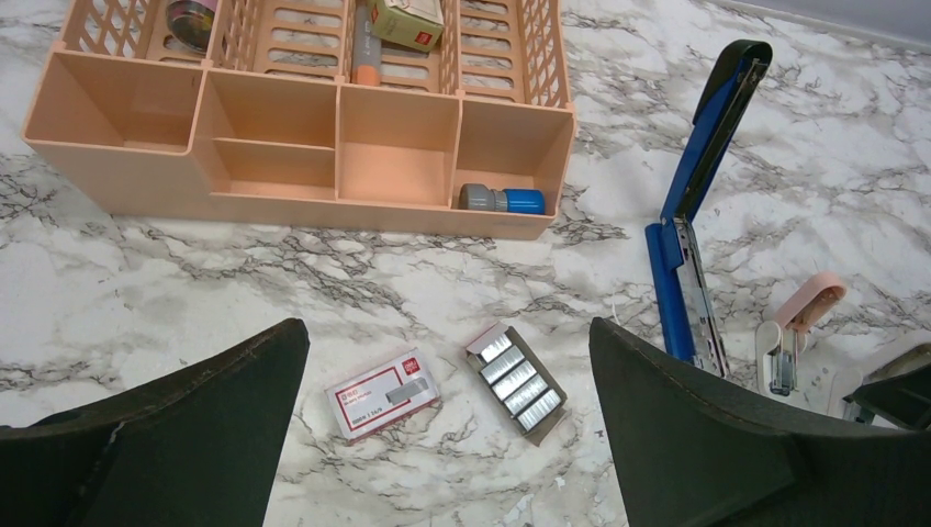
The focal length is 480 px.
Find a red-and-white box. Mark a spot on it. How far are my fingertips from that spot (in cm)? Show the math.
Where the fingertips would meet: at (446, 329), depth ~ 14.9 cm
Red-and-white box: at (382, 392), depth ~ 31.6 cm
Ahead = object depth - fingertip depth = 31.6 - 14.9 = 16.7 cm
Right of the fingertips ~ -5.1 cm
Down from the fingertips ~ 6.3 cm
Total distance = sqrt(ahead**2 + right**2 + down**2) = sqrt(16.7**2 + (-5.1)**2 + 6.3**2) = 18.6 cm
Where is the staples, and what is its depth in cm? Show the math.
Pixel: (516, 381)
Edge pixels: (496, 395), (532, 366)
Apparent size = sqrt((532 - 496)**2 + (395 - 366)**2) = 46 px
True size ~ 3.4 cm
Distance = focal length * true size / apparent size = 480 * 3.4 / 46 = 35.5 cm
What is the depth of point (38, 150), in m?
0.259
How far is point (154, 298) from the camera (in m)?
0.321
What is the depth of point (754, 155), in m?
0.484
